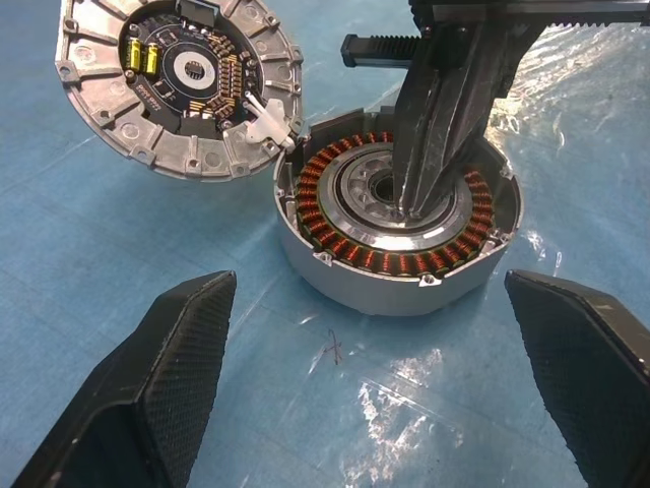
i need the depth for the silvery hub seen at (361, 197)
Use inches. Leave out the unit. 5.9
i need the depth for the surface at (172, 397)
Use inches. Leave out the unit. 2.6
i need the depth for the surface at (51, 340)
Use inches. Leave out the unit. 5.8
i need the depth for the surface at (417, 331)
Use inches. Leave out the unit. 5.7
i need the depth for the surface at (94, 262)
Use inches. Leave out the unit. 6.6
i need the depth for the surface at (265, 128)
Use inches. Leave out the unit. 6.2
